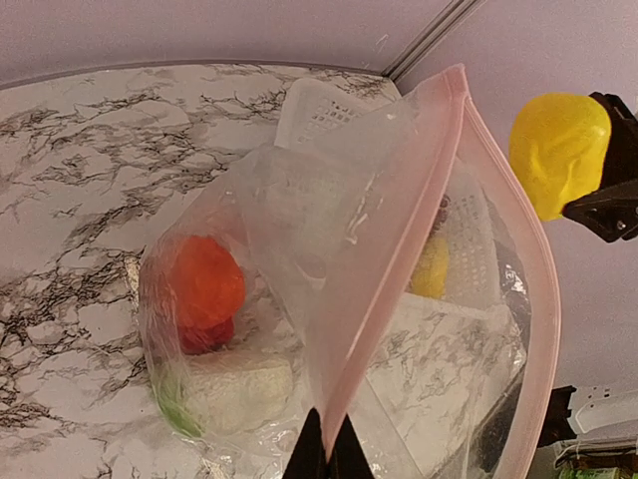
1. how far away is the point at 360,47 from the camera in this shot
[cm] A rough figure will do.
approx. 60 cm
2. how far away is the point at 382,436 from the camera in this shot
[cm] A rough figure will do.
approx. 37 cm
3. how far away is the point at 72,37 from the camera in this shot
[cm] A rough figure will do.
approx. 30 cm
4. how far away is the point at 484,405 from the camera in this shot
[cm] A rough figure will do.
approx. 48 cm
5. how far away is the point at 369,46 from the camera in this shot
[cm] A rough figure will do.
approx. 61 cm
6. how far away is the point at 477,62 from the camera in this shot
[cm] A rough figure will do.
approx. 58 cm
